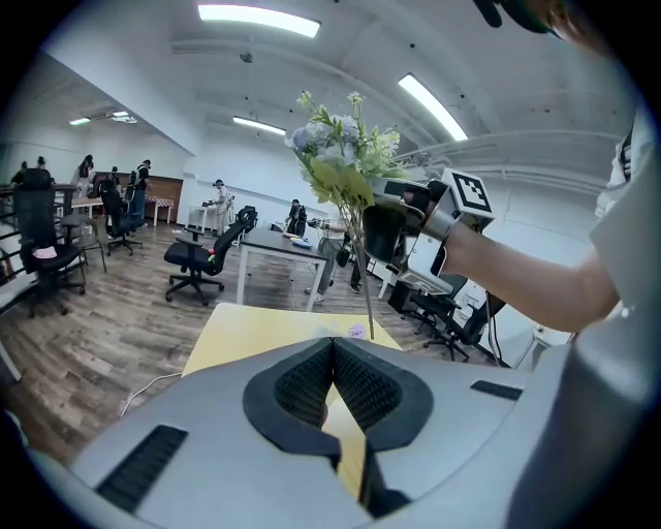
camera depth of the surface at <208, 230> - 4.30m
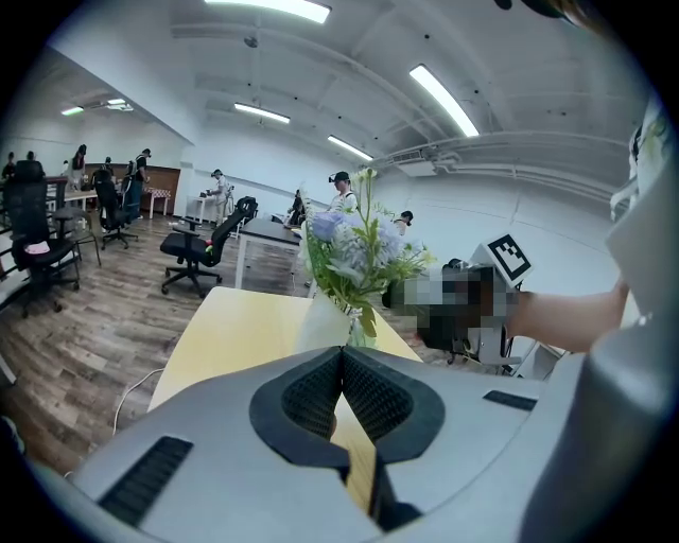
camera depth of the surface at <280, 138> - 4.05m
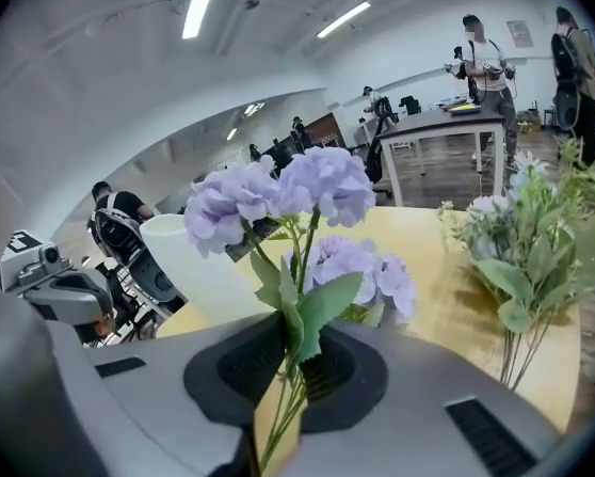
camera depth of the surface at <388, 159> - 1.04m
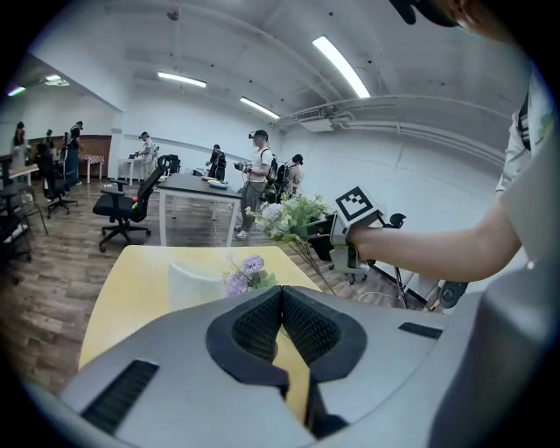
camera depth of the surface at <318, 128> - 3.70m
